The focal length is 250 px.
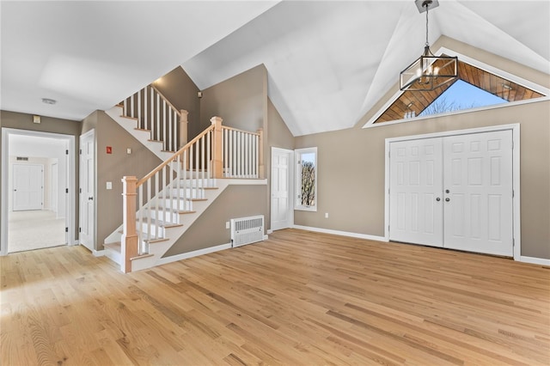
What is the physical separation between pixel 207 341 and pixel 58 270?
9.49 ft

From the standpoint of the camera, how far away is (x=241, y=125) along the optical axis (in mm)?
5750

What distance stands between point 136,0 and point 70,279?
3.21 m

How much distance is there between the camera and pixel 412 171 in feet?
15.8

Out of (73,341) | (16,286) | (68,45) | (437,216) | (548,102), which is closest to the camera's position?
(73,341)

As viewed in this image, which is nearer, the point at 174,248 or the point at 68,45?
the point at 68,45

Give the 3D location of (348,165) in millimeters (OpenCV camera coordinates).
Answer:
(1666, -399, 5664)

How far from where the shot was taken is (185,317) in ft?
7.27

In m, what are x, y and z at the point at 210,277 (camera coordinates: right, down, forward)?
(-0.81, 1.19, 3.13)

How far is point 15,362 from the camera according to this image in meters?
1.65

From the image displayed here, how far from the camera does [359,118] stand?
541 centimetres

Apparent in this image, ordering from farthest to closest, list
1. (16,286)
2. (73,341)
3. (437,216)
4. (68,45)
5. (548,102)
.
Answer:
(437,216), (548,102), (16,286), (68,45), (73,341)

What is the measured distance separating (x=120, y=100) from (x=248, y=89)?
2668mm

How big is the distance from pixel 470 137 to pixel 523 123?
0.65m

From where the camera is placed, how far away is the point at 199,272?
3.31 metres

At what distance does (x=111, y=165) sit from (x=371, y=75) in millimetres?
4838

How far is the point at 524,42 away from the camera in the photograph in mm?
3258

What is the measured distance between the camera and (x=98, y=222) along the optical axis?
162 inches

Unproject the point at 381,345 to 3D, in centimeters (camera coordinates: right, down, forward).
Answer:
(78, 119, 182)

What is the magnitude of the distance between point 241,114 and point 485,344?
5.31m

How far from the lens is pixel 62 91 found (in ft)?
11.0

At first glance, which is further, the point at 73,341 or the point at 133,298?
the point at 133,298

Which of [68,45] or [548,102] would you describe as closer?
[68,45]
